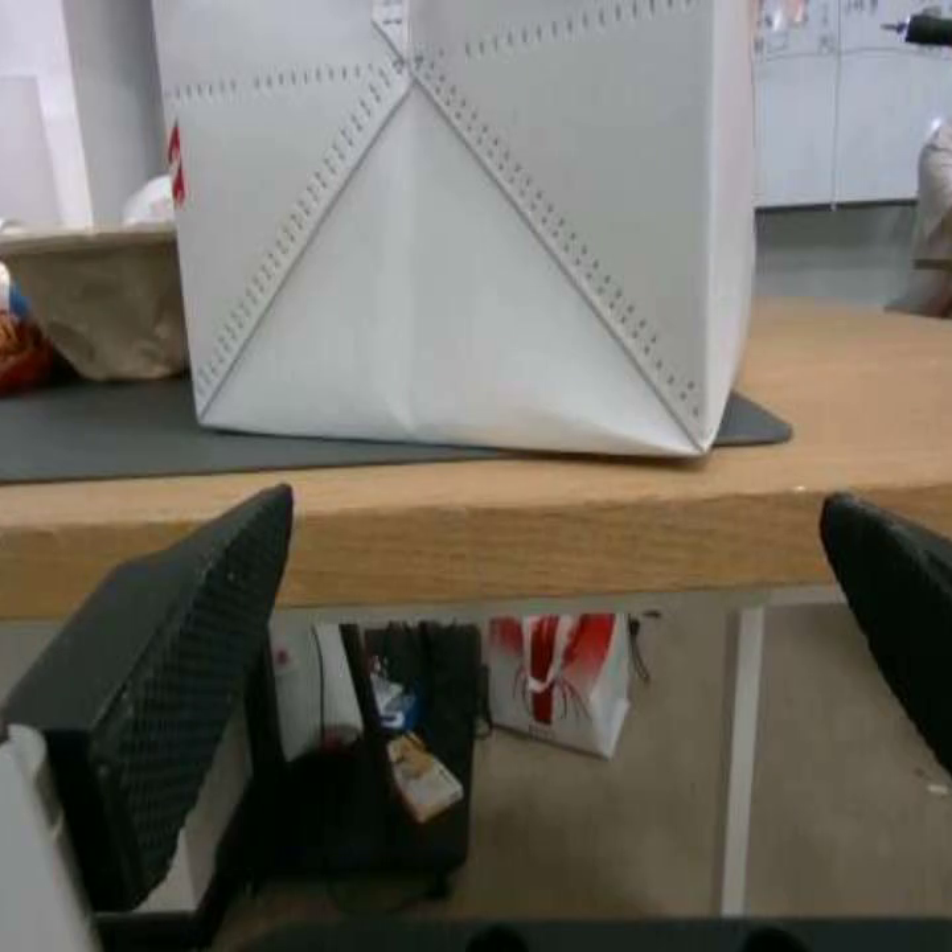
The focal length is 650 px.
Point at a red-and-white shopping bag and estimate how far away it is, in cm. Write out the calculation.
Pixel: (557, 665)
Edges: (489, 686), (627, 686)
Size in pixels = 627 - 489 = 138 px
Physical size ~ 30.5 cm
Distance from the camera = focal length * physical size / size in pixels = 650 * 30.5 / 138 = 143.7 cm
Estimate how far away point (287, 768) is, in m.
1.197
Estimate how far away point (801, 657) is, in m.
1.659
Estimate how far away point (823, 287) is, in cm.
283.5
